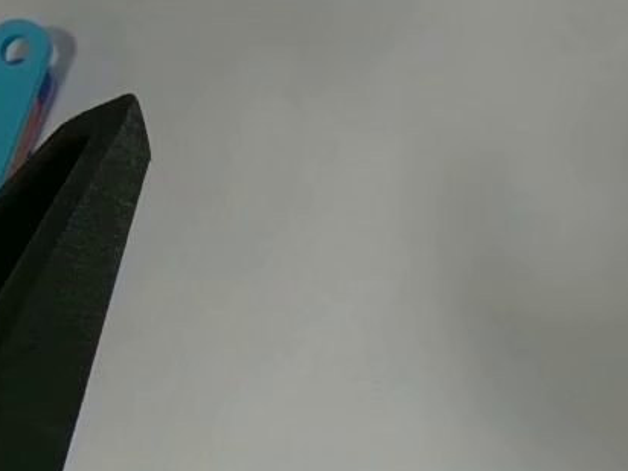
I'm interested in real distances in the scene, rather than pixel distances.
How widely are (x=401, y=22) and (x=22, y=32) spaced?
0.113 meters

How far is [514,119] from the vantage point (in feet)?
0.926

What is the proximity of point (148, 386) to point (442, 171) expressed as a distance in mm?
101

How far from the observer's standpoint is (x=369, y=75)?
29.5cm

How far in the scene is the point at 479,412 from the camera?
0.871 ft

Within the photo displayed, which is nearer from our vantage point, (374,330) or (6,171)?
(374,330)

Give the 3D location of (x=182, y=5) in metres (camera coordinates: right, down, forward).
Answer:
(-0.040, -0.072, 0.314)

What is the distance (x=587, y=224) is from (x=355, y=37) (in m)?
0.090

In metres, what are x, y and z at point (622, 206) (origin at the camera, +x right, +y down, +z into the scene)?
(0.087, -0.008, 0.269)

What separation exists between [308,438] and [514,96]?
0.112 metres

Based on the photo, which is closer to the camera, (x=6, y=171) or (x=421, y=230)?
(x=421, y=230)

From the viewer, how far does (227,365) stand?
0.932ft

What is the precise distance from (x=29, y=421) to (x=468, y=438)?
0.188m

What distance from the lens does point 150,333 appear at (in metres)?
0.291

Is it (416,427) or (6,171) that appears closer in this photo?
(416,427)

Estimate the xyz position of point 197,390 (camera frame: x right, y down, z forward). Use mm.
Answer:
(-31, 42, 284)

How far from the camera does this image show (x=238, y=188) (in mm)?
296

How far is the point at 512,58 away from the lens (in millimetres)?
287

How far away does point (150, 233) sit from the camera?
0.978 feet

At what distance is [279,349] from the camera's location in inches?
11.10

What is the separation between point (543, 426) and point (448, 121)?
0.090 meters
